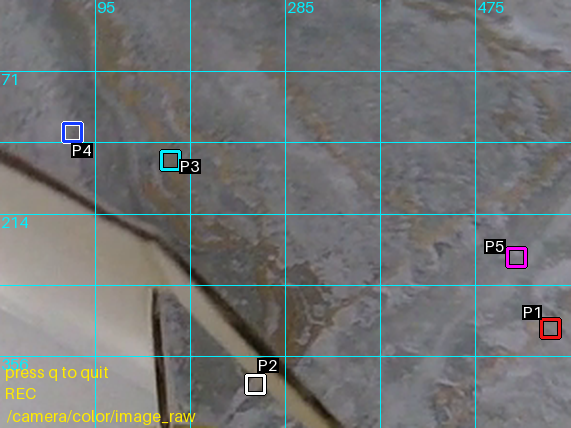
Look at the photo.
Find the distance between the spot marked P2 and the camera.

~22.4 cm.

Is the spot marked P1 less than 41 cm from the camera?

Yep.

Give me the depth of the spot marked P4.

~23.0 cm.

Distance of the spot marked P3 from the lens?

~22.8 cm.

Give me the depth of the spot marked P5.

~22.4 cm.

